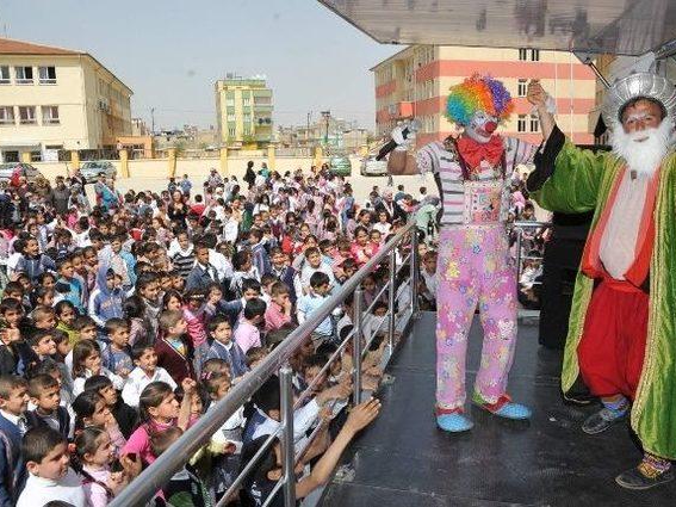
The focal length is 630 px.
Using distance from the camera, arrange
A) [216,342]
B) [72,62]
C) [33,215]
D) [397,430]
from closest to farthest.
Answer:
1. [397,430]
2. [216,342]
3. [33,215]
4. [72,62]

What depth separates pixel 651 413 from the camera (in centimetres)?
259

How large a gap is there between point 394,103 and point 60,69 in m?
30.4

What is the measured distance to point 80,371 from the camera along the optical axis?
15.0ft

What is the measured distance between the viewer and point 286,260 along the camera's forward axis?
308 inches

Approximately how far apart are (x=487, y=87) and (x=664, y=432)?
5.53 feet

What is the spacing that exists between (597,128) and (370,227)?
705 cm

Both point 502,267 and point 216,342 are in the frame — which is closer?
point 502,267

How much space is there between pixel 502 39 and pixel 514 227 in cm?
135

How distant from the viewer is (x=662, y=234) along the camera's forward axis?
2.59 meters

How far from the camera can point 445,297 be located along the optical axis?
3084 mm

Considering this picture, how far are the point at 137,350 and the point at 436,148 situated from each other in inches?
101

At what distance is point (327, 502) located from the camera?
2572 mm

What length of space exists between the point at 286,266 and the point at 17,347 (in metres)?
3.34

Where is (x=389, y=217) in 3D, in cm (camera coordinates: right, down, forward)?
(92, -64, 1128)

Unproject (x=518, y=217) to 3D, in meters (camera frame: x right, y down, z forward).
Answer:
(3.15, -0.63, 11.00)

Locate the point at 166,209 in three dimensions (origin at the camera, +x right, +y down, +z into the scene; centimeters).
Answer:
(-370, -95, 1377)

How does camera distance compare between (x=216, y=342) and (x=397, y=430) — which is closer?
(x=397, y=430)

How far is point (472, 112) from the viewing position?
293cm

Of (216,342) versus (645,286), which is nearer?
(645,286)

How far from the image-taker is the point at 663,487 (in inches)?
103

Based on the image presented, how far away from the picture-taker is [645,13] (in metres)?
3.55

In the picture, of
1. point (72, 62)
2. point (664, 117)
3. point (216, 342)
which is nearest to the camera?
point (664, 117)
